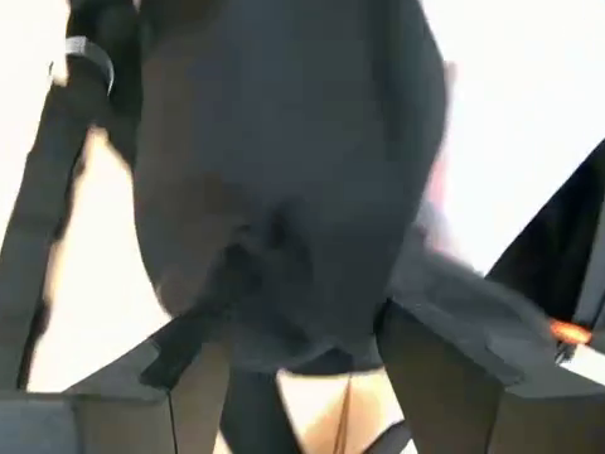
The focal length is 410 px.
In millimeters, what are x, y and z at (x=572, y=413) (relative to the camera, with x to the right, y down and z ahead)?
(31, 21, 49)

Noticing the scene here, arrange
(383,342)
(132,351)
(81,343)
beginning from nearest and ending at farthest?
(132,351) → (383,342) → (81,343)

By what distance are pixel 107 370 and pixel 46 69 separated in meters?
0.27

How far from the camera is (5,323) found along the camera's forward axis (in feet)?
0.72

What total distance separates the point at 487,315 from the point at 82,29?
0.27 meters

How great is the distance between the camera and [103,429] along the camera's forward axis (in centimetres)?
3.6

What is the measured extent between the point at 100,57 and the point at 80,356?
0.18 meters

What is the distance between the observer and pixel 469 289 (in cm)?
15.5

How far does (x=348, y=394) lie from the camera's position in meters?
0.26

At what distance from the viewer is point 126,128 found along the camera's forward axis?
248mm

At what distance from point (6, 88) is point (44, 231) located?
98 mm

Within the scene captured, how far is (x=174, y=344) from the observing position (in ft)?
0.22

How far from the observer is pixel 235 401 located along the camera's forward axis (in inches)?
9.35

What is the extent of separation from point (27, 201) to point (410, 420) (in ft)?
0.81

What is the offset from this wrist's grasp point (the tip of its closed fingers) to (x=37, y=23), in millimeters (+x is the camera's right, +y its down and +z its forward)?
(-176, -155, 143)

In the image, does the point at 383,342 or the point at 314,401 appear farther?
the point at 314,401

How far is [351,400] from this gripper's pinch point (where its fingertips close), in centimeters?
17.4

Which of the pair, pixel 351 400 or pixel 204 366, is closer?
pixel 204 366

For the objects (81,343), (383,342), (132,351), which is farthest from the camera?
(81,343)

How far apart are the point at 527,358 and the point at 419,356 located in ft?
0.07

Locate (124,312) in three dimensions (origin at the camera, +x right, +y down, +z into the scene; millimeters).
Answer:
(-108, 52, 237)

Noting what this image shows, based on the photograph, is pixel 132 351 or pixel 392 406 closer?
pixel 132 351

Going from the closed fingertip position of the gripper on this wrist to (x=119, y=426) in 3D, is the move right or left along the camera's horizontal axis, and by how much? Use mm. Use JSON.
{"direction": "left", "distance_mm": 18}

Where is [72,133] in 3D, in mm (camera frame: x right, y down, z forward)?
(-147, -60, 246)

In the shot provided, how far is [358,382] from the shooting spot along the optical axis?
0.847ft

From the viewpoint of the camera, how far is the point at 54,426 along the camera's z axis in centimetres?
3.2

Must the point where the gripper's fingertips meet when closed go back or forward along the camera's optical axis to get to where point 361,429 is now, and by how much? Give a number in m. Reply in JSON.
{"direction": "forward", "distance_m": 0.144}
